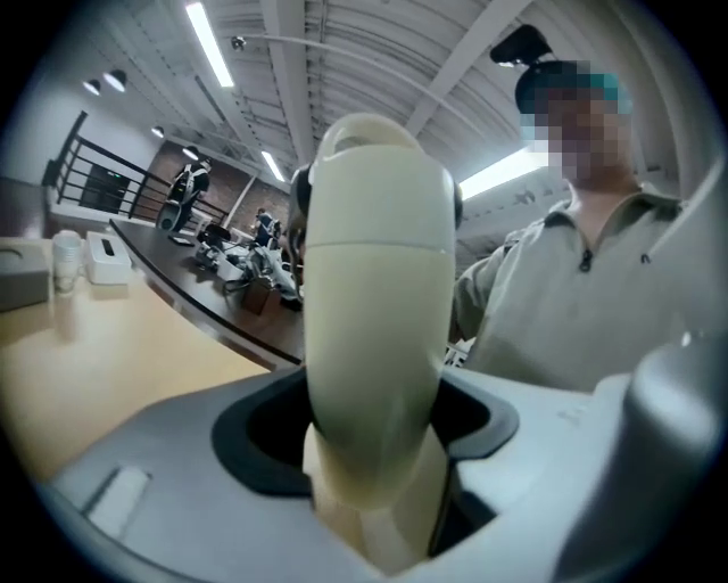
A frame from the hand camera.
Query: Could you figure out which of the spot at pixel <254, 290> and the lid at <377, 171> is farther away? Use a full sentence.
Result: Given the spot at pixel <254, 290> and the lid at <377, 171>, the farther one from the lens is the spot at pixel <254, 290>.
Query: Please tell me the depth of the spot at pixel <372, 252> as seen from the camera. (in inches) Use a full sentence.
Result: The camera sees the spot at pixel <372, 252> at a depth of 2.4 in.
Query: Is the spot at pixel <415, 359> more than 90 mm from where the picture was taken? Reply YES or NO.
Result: NO.
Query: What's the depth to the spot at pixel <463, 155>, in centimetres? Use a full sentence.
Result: The estimated depth of the spot at pixel <463, 155> from the camera is 158.4 cm.
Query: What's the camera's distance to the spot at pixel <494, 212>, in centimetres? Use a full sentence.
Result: Relative to the camera, the spot at pixel <494, 212> sits at a depth of 217.7 cm.
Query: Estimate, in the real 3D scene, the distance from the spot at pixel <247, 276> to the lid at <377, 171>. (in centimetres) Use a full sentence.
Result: The actual distance between the spot at pixel <247, 276> and the lid at <377, 171> is close to 97.3 cm.
